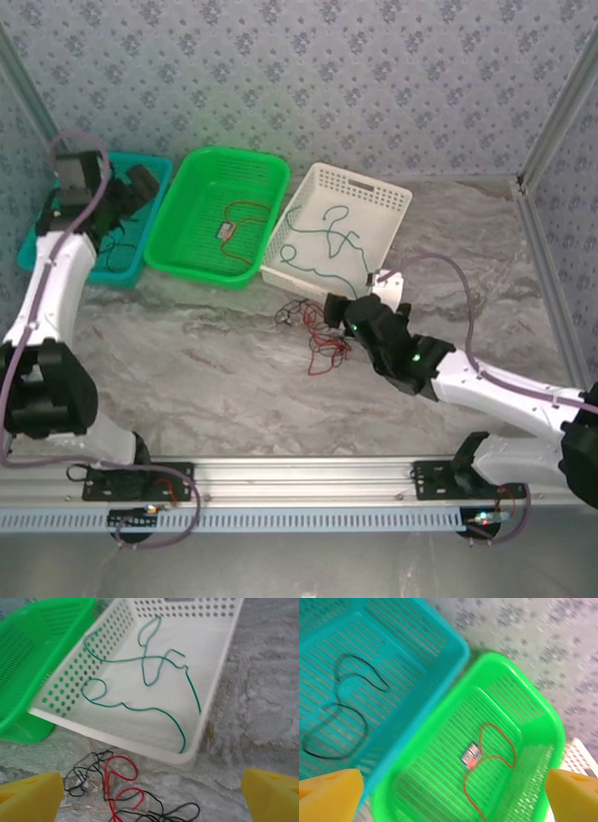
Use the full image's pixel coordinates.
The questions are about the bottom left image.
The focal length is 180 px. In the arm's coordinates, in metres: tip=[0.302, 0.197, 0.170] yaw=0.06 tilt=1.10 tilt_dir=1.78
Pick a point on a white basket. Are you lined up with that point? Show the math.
White basket: pixel (74, 681)
Going straight down, the gripper lands at: (189, 814)
Offset right in the picture: about -0.170 m
Offset up in the picture: about 0.213 m
Picture right, in the arm's axes = (cos(yaw), sin(yaw)) = (cos(0.06), sin(0.06)) = (0.998, 0.060)
Picture up, in the arm's axes = (-sin(yaw), cos(yaw)) = (-0.060, 0.998)
Move = offset right * picture right + offset up * picture up = -0.170 * (0.998, 0.060) + 0.213 * (-0.060, 0.998) = (-0.182, 0.202) m
Target = tip + move = (0.302, 0.197) + (-0.182, 0.202) = (0.120, 0.399) m
Distance to move = sqrt((-0.182)^2 + 0.202^2) = 0.272 m
Lined up (within 0.02 m)? 0.272 >= 0.02, so no
